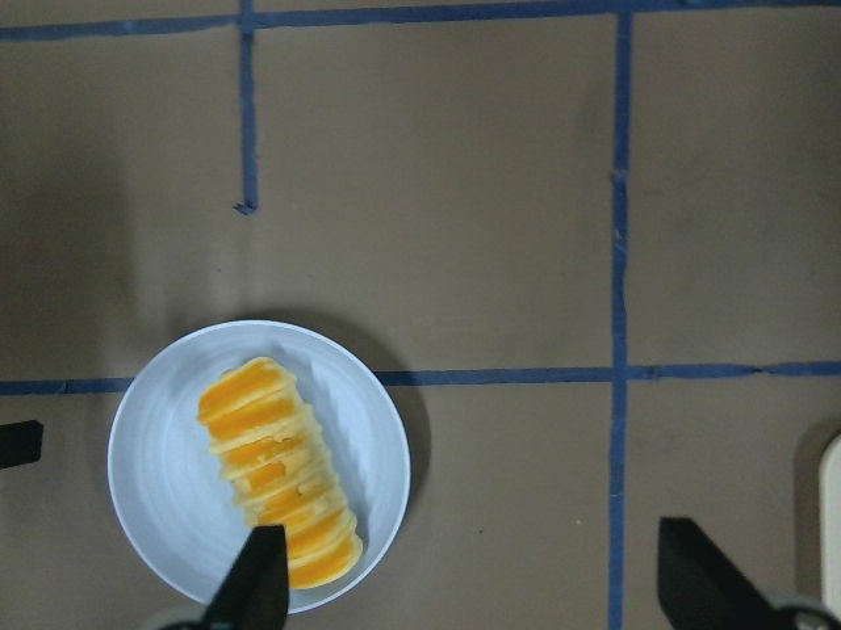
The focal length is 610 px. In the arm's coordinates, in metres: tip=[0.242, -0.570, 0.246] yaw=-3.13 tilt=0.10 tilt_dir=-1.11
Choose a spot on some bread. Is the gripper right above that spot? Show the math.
Bread: at (279, 474)
Going straight down, the gripper lands at: (458, 390)
Offset right in the picture: about -0.113 m
Offset up in the picture: about -0.045 m
Picture right, in the arm's axes = (cos(yaw), sin(yaw)) = (cos(-3.13), sin(-3.13)) = (-1.000, -0.012)
Picture up, in the arm's axes = (-sin(yaw), cos(yaw)) = (0.012, -1.000)
Move = offset right * picture right + offset up * picture up = -0.113 * (-1.000, -0.012) + (-0.045) * (0.012, -1.000) = (0.112, 0.046) m
Target = tip + move = (0.242, -0.570) + (0.112, 0.046) = (0.354, -0.524) m
Length of the move = sqrt(0.112^2 + 0.046^2) = 0.121 m
Lined up (within 0.02 m)? 0.121 >= 0.02, so no
